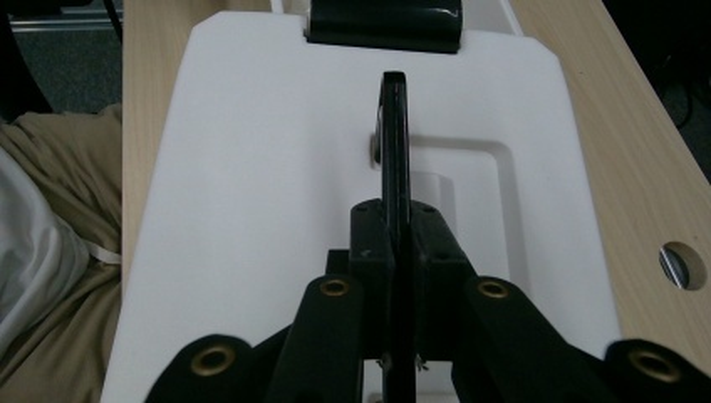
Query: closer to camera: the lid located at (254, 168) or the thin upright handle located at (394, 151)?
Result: It's the thin upright handle.
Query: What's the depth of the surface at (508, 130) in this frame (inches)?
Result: Somewhere near 5.7 in.
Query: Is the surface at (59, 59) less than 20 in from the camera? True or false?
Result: False.
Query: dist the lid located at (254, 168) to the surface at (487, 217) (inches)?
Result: It's about 3.4 in.
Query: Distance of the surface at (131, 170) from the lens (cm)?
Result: Maybe 33.3 cm.
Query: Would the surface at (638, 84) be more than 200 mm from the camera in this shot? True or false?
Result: True.
